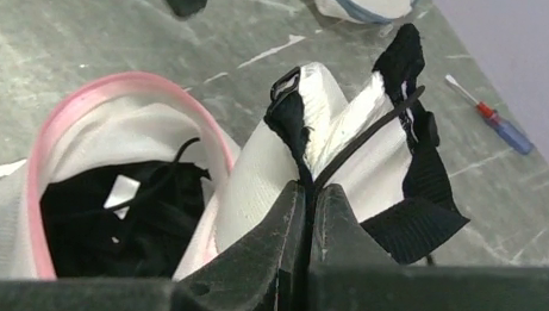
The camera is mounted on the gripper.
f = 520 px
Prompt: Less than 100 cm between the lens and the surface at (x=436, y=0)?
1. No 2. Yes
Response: 2. Yes

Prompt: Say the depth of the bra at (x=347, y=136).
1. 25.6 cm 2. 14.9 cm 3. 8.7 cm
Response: 2. 14.9 cm

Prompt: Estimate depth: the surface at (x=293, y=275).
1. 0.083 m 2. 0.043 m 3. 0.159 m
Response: 1. 0.083 m

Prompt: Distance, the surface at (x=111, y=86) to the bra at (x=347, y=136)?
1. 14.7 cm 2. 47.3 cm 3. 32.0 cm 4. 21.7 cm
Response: 4. 21.7 cm

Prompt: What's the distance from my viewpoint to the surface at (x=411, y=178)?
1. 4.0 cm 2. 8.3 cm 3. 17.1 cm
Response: 3. 17.1 cm

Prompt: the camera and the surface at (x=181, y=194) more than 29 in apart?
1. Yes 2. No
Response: 2. No

